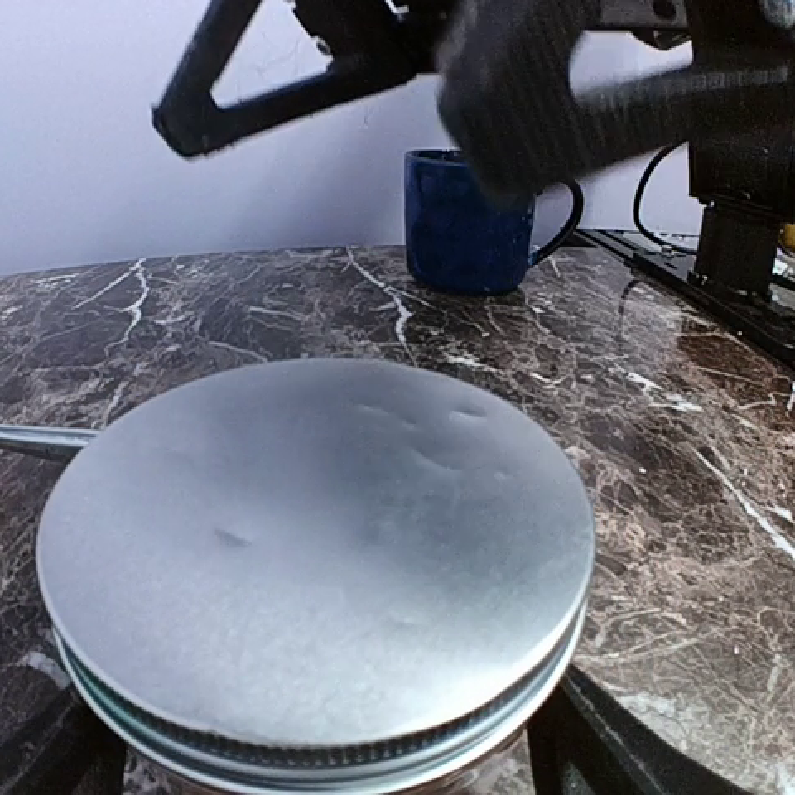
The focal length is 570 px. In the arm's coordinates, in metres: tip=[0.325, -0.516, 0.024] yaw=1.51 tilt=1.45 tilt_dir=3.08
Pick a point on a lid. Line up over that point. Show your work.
Lid: pixel (312, 563)
Going straight down, the gripper lands at: (328, 700)
Error right in the image: about -0.002 m
Error up in the image: about -0.003 m
Image right, in the arm's axes = (cos(yaw), sin(yaw)) = (cos(1.51), sin(1.51)) = (0.061, 0.998)
Image up, in the arm's axes = (-sin(yaw), cos(yaw)) = (-0.998, 0.061)
Move = error right * image right + error up * image up = -0.002 * (0.061, 0.998) + (-0.003) * (-0.998, 0.061) = (0.003, -0.002) m
New position = tip + move = (0.325, -0.516) + (0.003, -0.002) = (0.328, -0.518) m
Length of the move = sqrt(0.003^2 + (-0.002)^2) = 0.004 m
Lined up already (within 0.02 m)? 0.004 < 0.02, so yes
